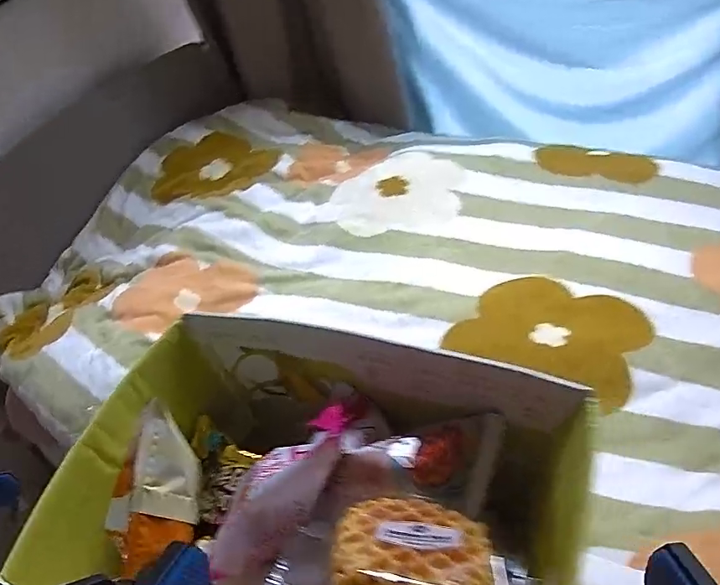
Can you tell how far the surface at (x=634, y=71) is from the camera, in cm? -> That's 109.9 centimeters.
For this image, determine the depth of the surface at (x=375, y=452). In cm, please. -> Close to 27.7 centimeters.
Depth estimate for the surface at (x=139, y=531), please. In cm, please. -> Around 27.1 centimeters.
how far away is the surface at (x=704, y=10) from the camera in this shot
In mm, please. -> I'd say 903 millimeters.
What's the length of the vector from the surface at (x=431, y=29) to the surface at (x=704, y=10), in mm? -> ~728 millimeters
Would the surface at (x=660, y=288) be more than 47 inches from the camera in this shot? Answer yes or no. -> No
